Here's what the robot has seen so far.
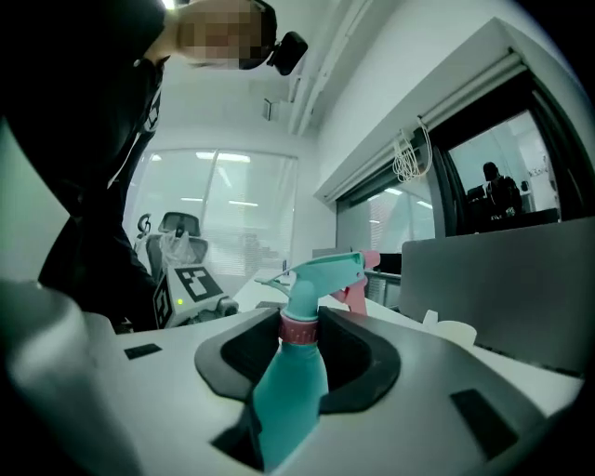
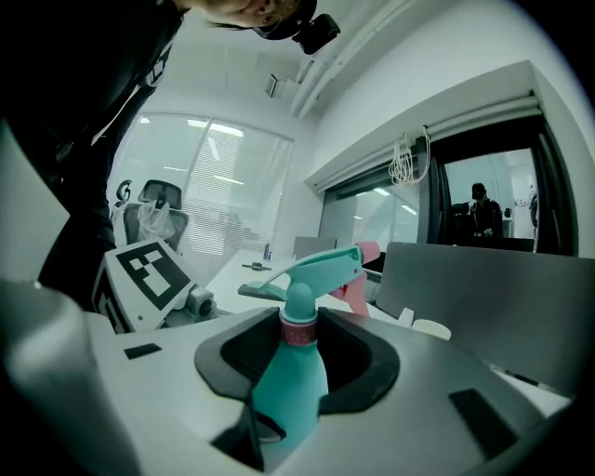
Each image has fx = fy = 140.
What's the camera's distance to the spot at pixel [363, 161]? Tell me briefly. Its depth is about 3.3 ft.
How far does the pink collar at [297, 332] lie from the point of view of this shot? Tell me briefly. The depth is 0.3 ft.
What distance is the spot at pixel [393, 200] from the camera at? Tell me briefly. About 3.5 ft from the camera.
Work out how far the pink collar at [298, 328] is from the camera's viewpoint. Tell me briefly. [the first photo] The camera is 0.3 ft from the pink collar at [298, 328].
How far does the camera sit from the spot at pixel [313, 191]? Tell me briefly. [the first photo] Maybe 6.0 ft.
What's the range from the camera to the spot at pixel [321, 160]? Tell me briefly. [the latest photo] The spot at pixel [321, 160] sits about 4.6 ft away.
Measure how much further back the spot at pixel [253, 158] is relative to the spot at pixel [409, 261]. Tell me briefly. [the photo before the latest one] Roughly 4.3 ft farther from the camera.
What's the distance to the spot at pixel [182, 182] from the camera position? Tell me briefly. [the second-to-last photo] It's roughly 4.9 ft from the lens.
